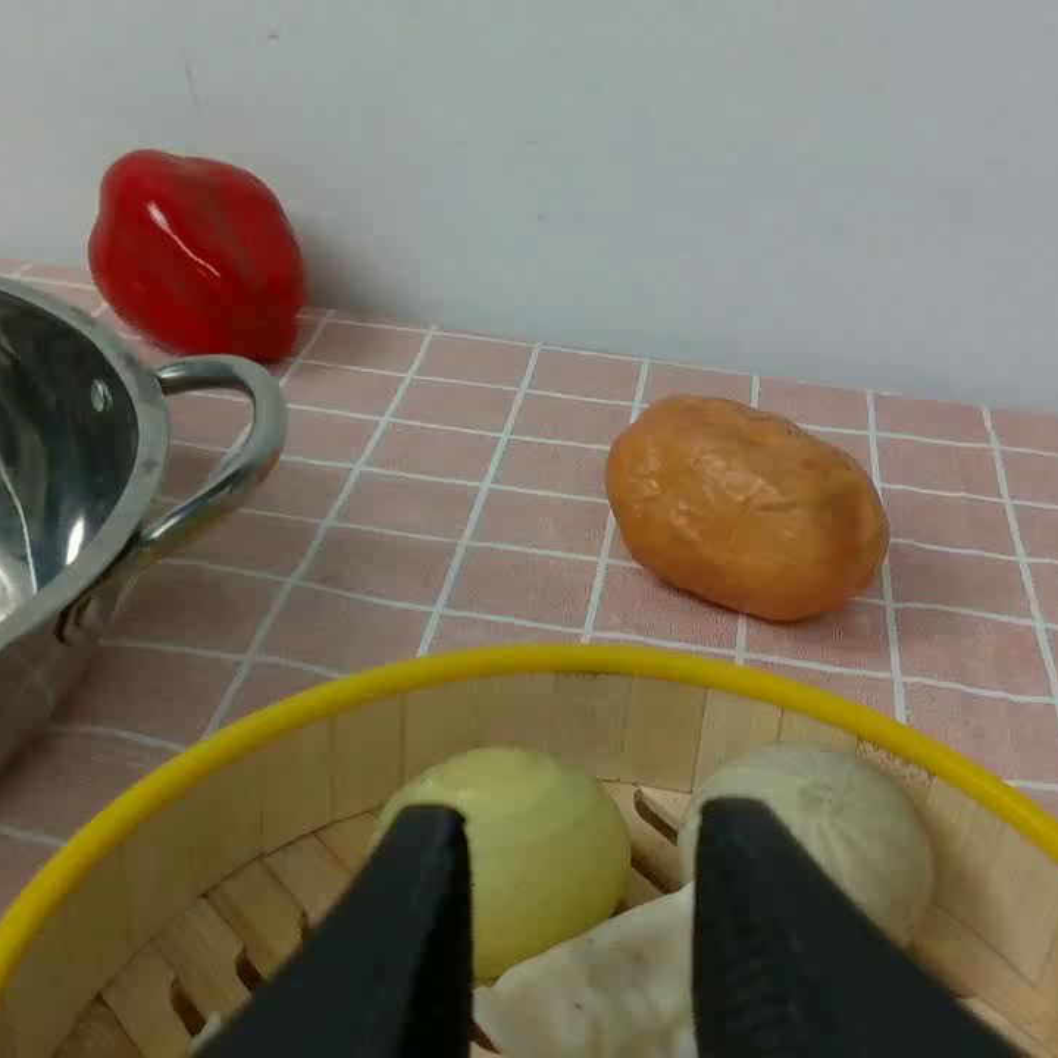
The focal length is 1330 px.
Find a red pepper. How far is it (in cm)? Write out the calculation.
Position in the image: (197, 266)
Opposite edges: (90, 239), (303, 274)
Size in the image = √((303 - 90)² + (274 - 239)²) = 216 px
Real size ≈ 8.6 cm
Depth = focal length × real size / size in the image = 1330 × 8.6 / 216 = 53.0 cm
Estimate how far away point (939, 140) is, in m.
0.52
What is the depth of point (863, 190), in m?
0.54
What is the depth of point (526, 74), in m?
0.54
